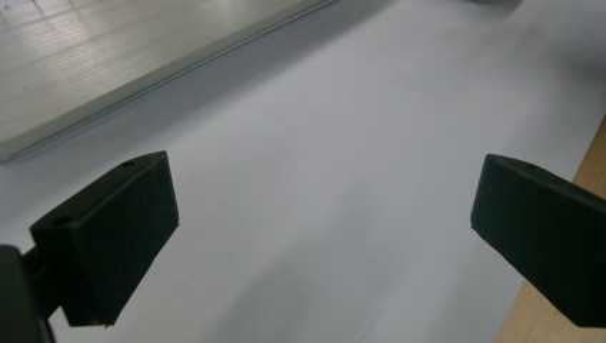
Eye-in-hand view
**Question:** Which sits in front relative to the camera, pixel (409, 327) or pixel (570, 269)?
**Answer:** pixel (570, 269)

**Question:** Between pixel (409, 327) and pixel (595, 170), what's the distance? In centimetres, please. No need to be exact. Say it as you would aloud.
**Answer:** seventeen centimetres

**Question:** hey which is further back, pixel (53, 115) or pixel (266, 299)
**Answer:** pixel (53, 115)

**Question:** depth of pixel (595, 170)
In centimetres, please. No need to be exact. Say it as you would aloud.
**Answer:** twenty centimetres

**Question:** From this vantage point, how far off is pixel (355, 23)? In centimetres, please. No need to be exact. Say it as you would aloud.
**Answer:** thirty centimetres

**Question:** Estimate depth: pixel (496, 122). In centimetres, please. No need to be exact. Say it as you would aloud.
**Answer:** twenty-three centimetres

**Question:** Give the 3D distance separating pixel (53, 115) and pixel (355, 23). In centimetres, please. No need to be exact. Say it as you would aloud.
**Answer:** twenty-five centimetres

